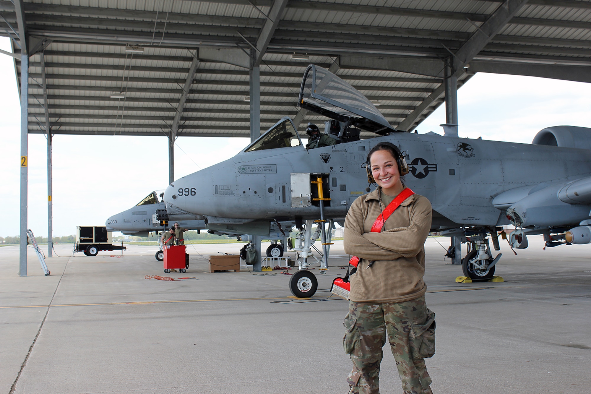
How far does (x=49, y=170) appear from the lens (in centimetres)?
2369

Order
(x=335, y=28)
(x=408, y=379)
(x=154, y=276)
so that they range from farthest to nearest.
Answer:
(x=335, y=28) > (x=154, y=276) > (x=408, y=379)

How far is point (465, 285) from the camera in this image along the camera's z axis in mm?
9211

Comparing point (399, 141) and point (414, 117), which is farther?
point (414, 117)

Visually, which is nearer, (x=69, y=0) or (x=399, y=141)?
(x=399, y=141)

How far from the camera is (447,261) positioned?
1895 centimetres

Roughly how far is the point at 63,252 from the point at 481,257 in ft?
105

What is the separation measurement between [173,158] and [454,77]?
1606 centimetres

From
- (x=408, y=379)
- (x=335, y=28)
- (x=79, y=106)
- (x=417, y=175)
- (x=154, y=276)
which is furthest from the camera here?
(x=79, y=106)

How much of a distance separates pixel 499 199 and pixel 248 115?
60.9ft

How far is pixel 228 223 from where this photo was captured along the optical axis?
28.2ft

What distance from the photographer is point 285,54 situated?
59.6 ft

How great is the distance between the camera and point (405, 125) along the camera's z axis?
25.1m

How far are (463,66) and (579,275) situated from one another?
879cm

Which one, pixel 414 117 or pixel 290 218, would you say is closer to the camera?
pixel 290 218

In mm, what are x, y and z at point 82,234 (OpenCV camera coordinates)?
(-12951, 2283, 27000)

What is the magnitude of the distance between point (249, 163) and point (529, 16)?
41.9ft

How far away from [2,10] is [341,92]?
1163 cm

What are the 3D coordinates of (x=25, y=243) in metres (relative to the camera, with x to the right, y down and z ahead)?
(-7.85, 1.34, 12.91)

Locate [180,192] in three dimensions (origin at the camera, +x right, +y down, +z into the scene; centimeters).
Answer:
(-203, -8, 785)

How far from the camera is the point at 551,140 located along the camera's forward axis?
10.2m

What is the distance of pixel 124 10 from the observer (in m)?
13.7

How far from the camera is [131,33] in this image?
14617 millimetres
